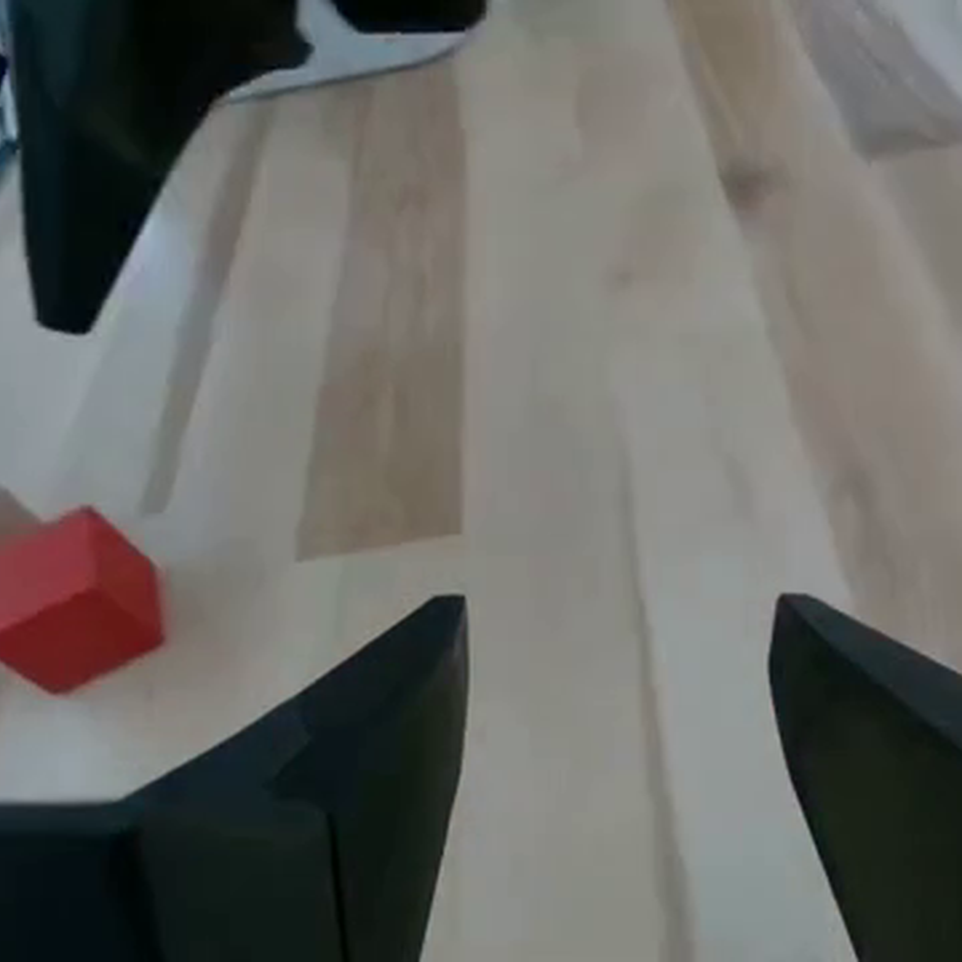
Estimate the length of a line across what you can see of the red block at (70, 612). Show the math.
Physical span ~ 3.9 cm
Opposite edges: (32, 533), (100, 675)
Apparent span = sqrt((100 - 32)**2 + (675 - 533)**2) = 157 px
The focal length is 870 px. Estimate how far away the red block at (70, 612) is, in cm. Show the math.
Distance = focal length * physical span / apparent span = 870 * 3.9 / 157 = 21.6 cm
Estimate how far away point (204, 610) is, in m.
0.225
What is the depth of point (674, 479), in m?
0.215
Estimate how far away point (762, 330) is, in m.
0.238
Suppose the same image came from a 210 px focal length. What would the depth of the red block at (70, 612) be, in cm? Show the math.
Distance = focal length * physical span / apparent span = 210 * 3.9 / 157 = 5.2 cm
